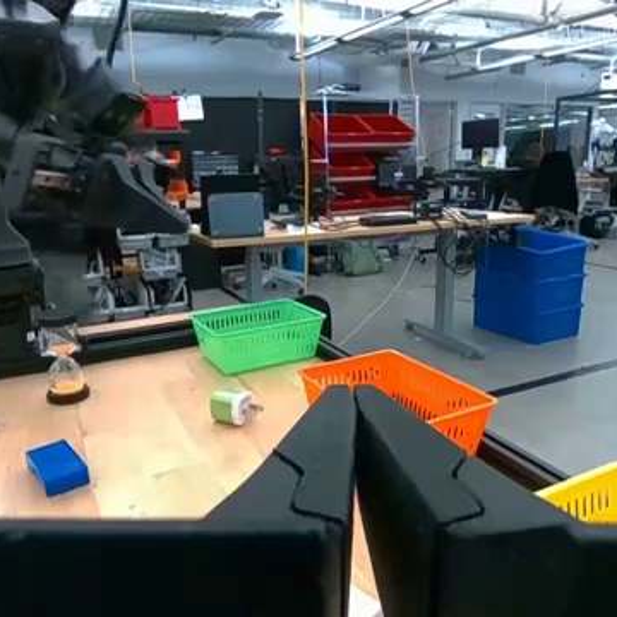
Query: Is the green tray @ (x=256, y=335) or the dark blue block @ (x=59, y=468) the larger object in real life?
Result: the green tray
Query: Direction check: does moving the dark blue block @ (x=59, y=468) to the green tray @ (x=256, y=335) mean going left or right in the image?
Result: right
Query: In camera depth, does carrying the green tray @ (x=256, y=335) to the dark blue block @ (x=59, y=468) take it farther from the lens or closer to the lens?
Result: closer
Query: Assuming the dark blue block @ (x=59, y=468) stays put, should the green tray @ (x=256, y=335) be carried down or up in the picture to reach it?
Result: down
